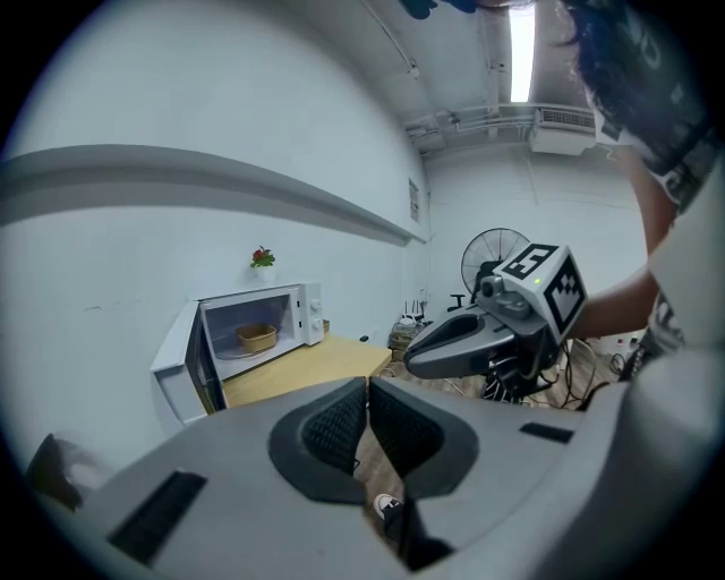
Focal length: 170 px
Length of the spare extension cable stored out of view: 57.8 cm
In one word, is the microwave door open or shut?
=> Open
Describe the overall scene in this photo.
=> A gray gripper with black fingertips fills the foreground of a white-walled room, and a second similar gripper carrying black-and-white markers is held out on the right. To the left, a white microwave holding a tan container sits on a light wooden surface, with a small potted plant with a red flower on top of it. A large fan stands further back, and a lit strip light hangs from the ceiling.
Distance of the tub near column 257, row 338 relative to the point at column 406, row 308?
=> 2.15 m.
If I'm looking through this camera, how far away is the point at column 216, row 351?
=> 0.47 m.
Camera distance of the point at column 419, row 223?
=> 2.38 m.
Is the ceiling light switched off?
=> No, the ceiling light is on.
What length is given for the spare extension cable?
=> 57.8 cm
Pick the farther one: the tub near column 257, row 338 or the point at column 487, row 250.
=> The point at column 487, row 250.
